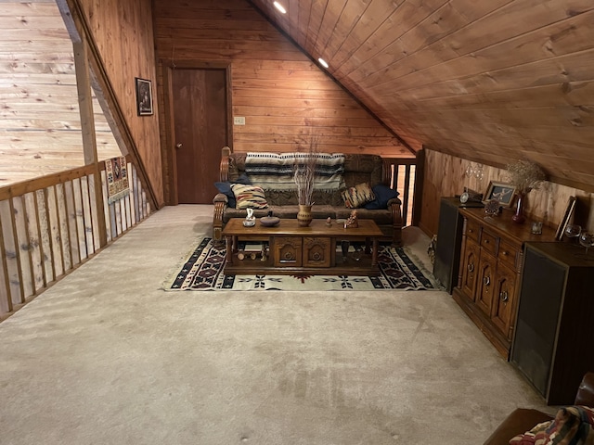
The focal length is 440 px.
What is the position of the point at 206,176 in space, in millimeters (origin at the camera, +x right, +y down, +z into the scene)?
(-1363, -692, 6594)

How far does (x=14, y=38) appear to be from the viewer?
4000mm

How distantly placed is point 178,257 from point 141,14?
339 centimetres

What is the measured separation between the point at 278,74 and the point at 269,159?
1.69 m

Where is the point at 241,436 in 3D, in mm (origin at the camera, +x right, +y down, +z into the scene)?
(-240, 930, 1902)

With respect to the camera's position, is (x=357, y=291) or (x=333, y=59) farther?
(x=333, y=59)

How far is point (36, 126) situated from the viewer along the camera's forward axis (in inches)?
187

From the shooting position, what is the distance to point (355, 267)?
3.87 m

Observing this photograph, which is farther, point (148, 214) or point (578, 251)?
point (148, 214)

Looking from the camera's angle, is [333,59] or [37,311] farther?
[333,59]

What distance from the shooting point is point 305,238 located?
3.79 meters

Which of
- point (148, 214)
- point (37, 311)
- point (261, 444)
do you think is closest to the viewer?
point (261, 444)

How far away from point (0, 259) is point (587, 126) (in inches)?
137

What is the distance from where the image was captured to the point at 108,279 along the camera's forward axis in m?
3.63

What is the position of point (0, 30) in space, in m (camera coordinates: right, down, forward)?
(-2.67, -1.73, 3.94)

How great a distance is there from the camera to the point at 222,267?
3953 mm

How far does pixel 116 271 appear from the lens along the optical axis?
12.5 ft

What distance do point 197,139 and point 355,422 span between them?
5.28 m

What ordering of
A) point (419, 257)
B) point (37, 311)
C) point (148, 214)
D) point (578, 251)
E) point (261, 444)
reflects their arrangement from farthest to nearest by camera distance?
point (148, 214) > point (419, 257) > point (37, 311) > point (578, 251) > point (261, 444)

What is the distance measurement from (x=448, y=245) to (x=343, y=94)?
3.49 m

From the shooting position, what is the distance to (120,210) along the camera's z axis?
4898mm

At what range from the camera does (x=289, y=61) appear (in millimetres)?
6145

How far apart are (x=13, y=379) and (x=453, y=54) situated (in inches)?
109
